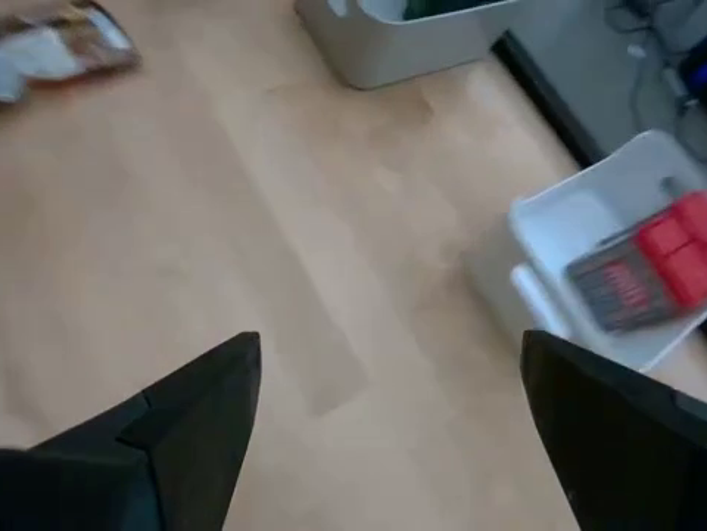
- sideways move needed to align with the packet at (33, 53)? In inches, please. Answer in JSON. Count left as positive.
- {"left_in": 9.3}
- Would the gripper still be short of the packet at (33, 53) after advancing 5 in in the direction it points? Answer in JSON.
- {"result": true}
